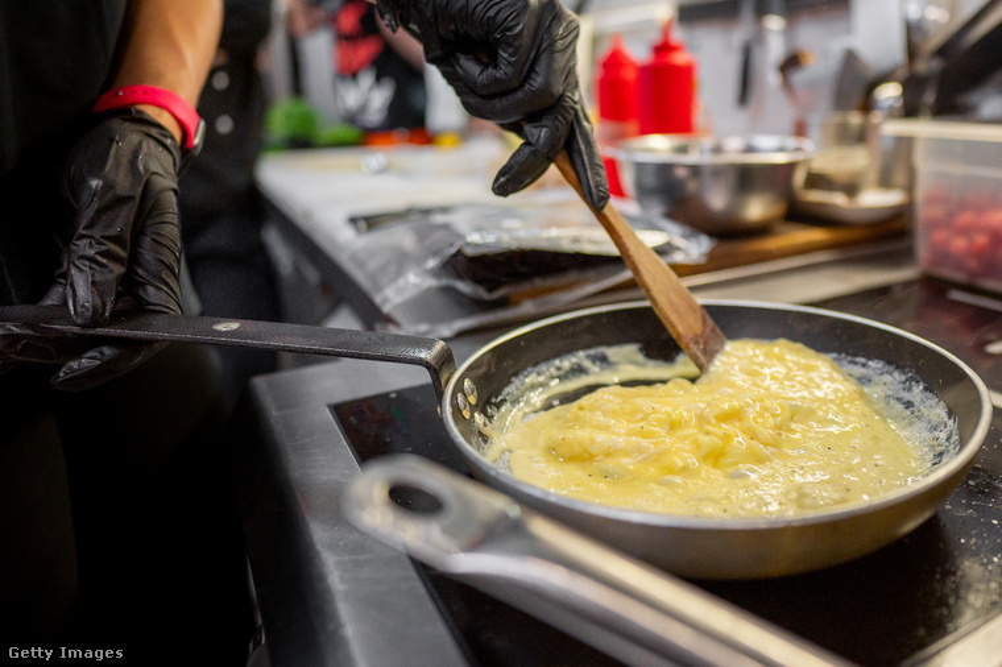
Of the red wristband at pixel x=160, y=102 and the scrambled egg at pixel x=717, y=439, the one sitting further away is the red wristband.
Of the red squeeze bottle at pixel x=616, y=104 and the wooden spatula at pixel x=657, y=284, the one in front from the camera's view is the wooden spatula.
